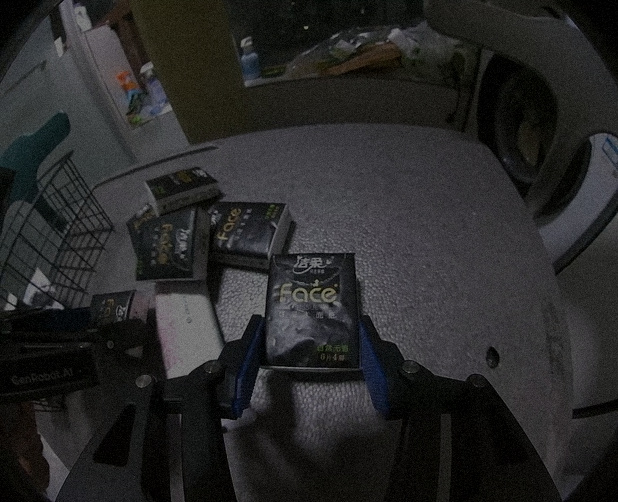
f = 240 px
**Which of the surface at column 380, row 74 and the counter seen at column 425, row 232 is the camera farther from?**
surface at column 380, row 74

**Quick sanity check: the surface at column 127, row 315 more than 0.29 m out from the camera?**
no

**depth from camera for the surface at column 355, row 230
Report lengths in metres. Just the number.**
0.170

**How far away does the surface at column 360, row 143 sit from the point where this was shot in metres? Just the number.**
0.225

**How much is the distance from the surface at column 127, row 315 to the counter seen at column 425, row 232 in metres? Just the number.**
0.221

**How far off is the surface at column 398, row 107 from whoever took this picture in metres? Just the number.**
0.633

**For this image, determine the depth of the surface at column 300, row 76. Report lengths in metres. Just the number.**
0.607

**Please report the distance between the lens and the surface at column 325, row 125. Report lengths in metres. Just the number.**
0.252

